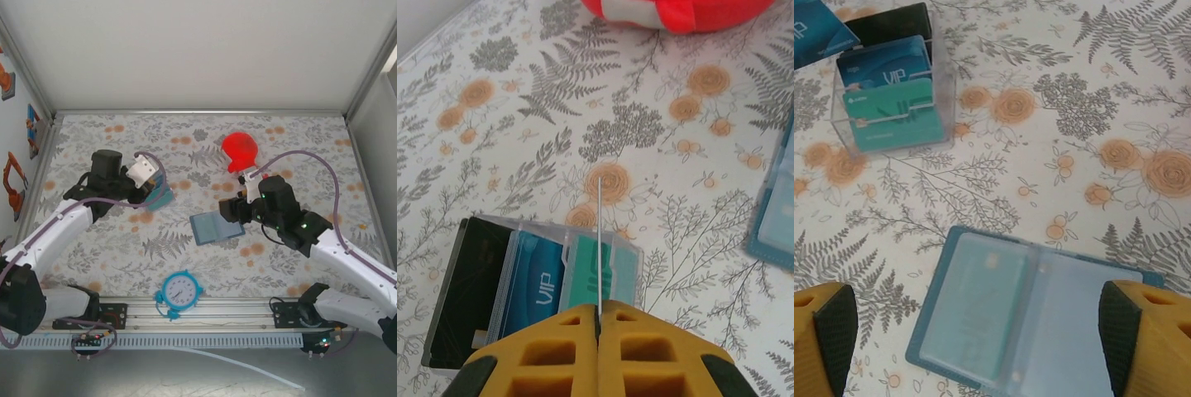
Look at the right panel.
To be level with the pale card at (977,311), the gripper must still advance 13.0cm.
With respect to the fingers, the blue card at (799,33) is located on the left.
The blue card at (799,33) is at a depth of 24.7cm.
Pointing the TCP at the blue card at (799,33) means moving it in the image up.
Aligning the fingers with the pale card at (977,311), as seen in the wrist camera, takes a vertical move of 14.6cm down.
